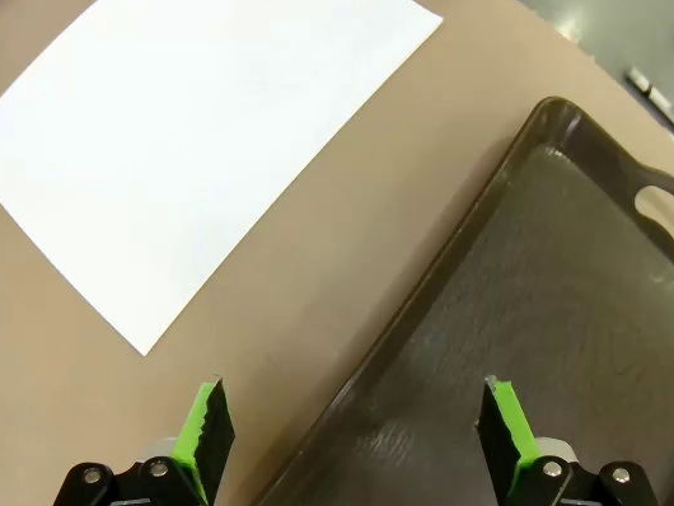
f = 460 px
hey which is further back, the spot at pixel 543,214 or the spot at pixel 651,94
spot at pixel 651,94
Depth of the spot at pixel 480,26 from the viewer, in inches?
11.9
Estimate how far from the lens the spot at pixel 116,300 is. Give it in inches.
9.4
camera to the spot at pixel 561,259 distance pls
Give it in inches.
10.6
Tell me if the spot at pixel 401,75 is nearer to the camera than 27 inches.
yep
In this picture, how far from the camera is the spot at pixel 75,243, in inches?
9.5
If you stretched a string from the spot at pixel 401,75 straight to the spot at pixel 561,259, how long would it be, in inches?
6.2
